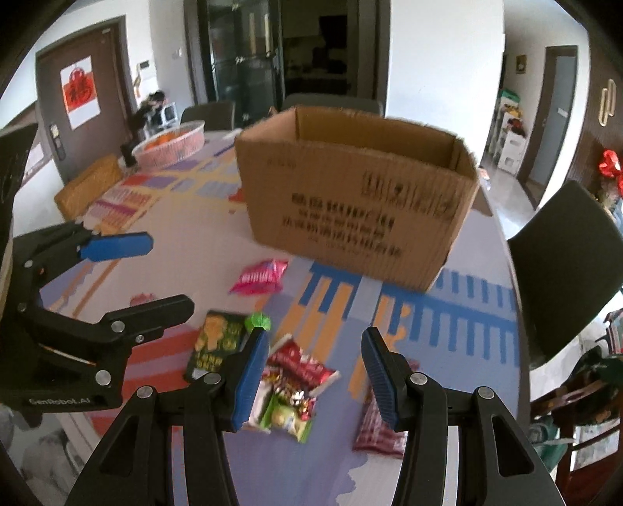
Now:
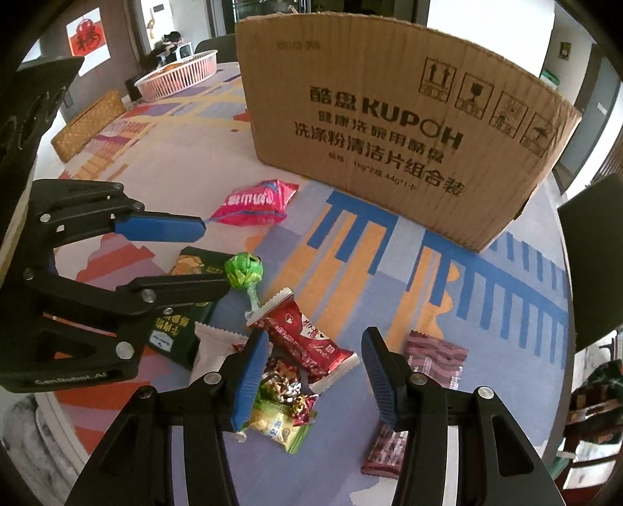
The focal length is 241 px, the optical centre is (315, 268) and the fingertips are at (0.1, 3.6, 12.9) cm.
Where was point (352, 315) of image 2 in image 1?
[333, 348]
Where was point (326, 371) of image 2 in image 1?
[319, 382]
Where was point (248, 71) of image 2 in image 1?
[246, 176]
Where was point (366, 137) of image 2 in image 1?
[331, 225]
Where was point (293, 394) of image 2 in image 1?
[299, 398]
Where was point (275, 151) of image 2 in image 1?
[268, 234]
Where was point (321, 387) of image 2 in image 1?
[317, 392]
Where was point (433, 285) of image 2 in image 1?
[390, 321]
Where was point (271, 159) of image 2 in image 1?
[265, 240]
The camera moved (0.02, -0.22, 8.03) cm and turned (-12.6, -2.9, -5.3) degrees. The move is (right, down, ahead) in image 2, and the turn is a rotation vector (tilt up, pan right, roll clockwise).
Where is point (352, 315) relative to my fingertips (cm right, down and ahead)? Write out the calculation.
In image 1: (333, 348)
Lens distortion: too large to triangulate
Depth ≈ 15.2 cm
Right of the camera ≈ 2.4 cm
Down from the camera ≈ 3.1 cm
Offset = (right, down, depth) - fingertips = (2.4, 3.1, 15.2) - (0.1, 3.6, 12.9) = (2.3, -0.5, 2.3) cm
Is that point where the fingertips would close? no
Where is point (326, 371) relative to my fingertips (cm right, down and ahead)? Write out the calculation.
In image 1: (319, 382)
Lens distortion: too large to triangulate
Depth ≈ 11.7 cm
Right of the camera ≈ 0.6 cm
Down from the camera ≈ 5.4 cm
Offset = (right, down, depth) - fingertips = (0.6, 5.4, 11.7) - (0.1, 3.6, 12.9) = (0.5, 1.8, -1.2) cm
Is that point where the fingertips would close? maybe
